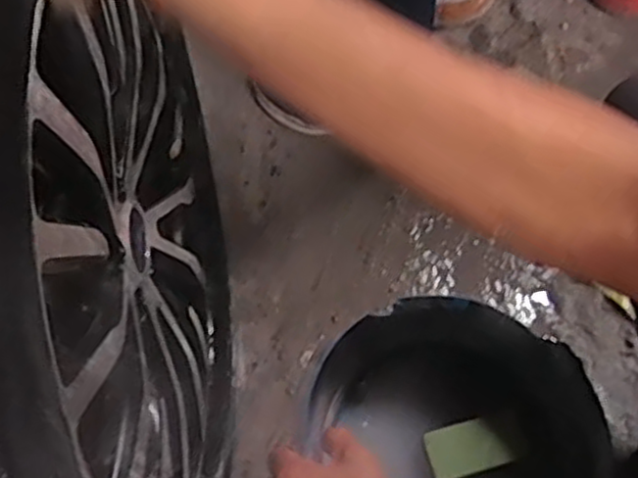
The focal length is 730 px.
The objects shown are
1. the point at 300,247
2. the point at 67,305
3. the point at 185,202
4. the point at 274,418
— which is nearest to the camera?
the point at 67,305

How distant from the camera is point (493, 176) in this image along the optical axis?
0.337 metres

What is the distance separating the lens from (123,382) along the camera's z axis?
1.774 feet

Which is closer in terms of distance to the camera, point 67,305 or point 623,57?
point 67,305

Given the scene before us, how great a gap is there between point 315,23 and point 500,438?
1.724 ft

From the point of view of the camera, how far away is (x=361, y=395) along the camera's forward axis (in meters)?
0.760

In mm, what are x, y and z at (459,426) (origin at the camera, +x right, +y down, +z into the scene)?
(138, 184, 726)

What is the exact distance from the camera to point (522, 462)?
0.690 meters

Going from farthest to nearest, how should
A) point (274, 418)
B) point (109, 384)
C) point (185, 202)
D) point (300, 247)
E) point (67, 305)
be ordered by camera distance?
point (300, 247) → point (274, 418) → point (185, 202) → point (109, 384) → point (67, 305)

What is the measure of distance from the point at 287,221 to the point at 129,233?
0.413 m

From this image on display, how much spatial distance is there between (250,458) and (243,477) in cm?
2.3

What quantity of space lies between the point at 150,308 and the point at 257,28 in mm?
405

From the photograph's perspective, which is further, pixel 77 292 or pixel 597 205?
pixel 77 292

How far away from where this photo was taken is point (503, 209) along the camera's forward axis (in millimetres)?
347

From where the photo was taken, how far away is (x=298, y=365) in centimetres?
92.1

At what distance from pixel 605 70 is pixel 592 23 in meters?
0.114

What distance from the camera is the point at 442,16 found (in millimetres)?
1068

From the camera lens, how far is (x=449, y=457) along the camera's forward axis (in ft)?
2.352

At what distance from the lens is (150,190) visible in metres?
0.699

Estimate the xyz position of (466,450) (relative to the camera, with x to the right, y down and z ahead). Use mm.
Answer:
(143, 203, 715)

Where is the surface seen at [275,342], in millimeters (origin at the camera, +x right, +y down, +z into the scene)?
(-54, 130, 935)

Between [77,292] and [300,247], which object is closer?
[77,292]

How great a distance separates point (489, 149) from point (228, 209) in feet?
2.340
